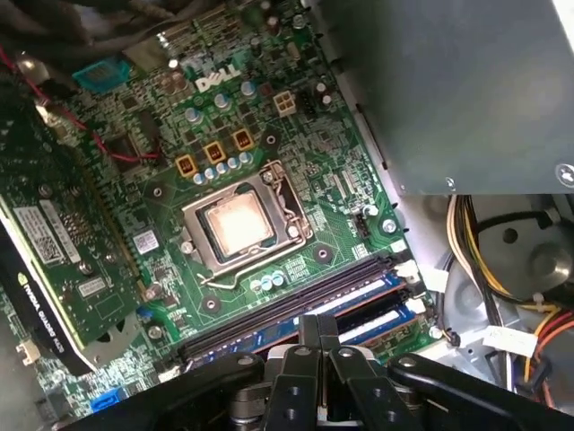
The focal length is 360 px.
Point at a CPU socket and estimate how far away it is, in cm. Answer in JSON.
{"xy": [252, 222], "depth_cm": 20.9}
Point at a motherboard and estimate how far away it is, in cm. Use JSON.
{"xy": [198, 195], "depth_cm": 21.2}
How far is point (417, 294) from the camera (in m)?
0.198
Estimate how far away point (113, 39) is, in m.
0.153
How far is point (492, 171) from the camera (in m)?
0.115
